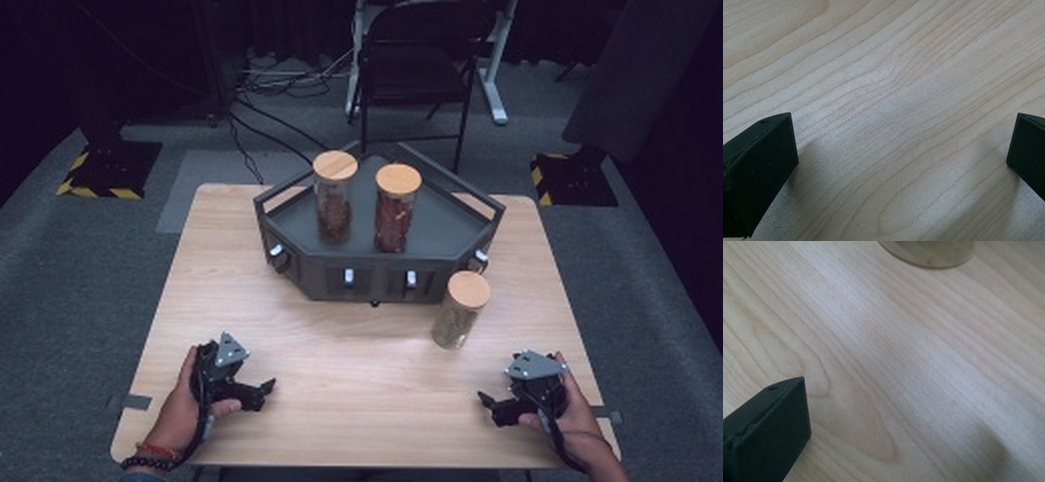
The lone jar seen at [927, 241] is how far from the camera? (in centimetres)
14.8 centimeters
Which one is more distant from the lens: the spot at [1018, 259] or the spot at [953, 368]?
the spot at [1018, 259]
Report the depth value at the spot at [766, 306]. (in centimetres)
12.3 centimeters
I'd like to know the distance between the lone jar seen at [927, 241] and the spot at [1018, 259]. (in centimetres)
5.7 centimeters
